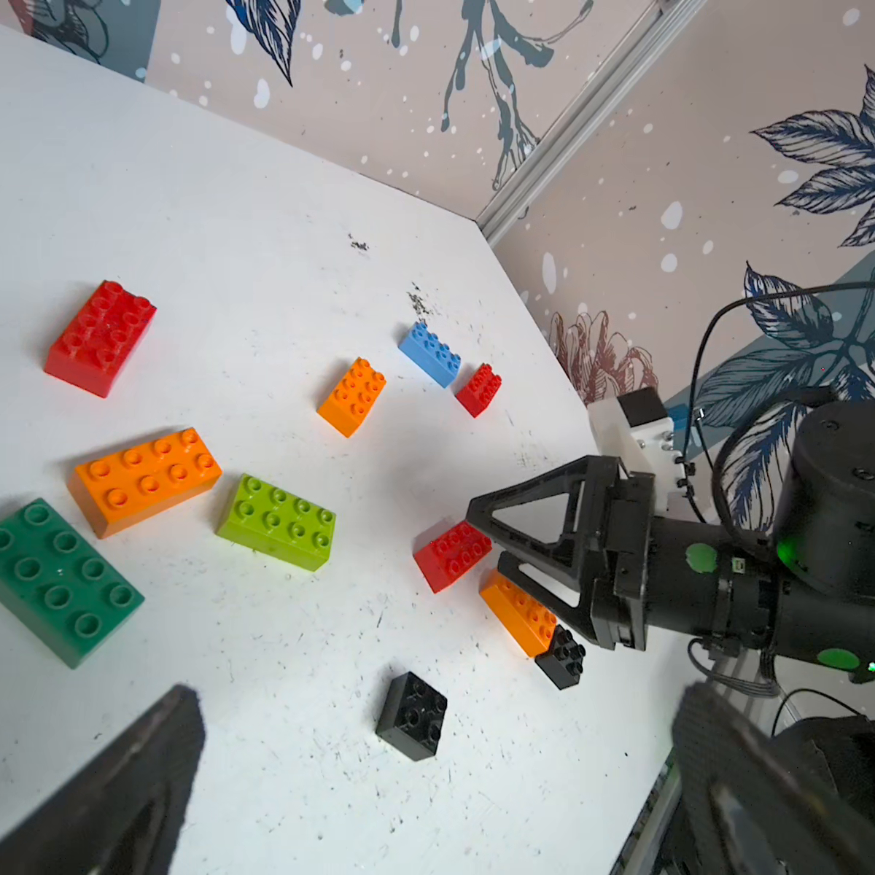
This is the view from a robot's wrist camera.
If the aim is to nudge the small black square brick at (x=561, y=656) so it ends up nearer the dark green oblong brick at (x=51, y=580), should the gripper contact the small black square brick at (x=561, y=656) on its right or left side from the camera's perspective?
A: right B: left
A
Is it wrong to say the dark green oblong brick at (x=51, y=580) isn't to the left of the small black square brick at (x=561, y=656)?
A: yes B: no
A
